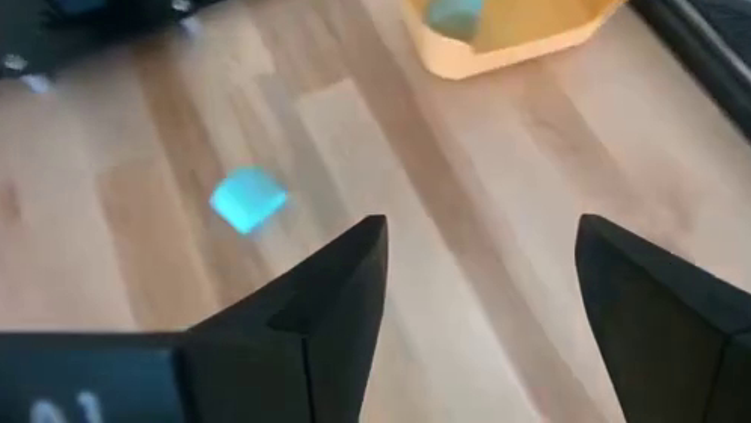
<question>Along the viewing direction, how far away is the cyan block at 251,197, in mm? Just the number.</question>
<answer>298</answer>
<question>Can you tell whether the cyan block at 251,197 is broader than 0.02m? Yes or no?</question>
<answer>yes</answer>
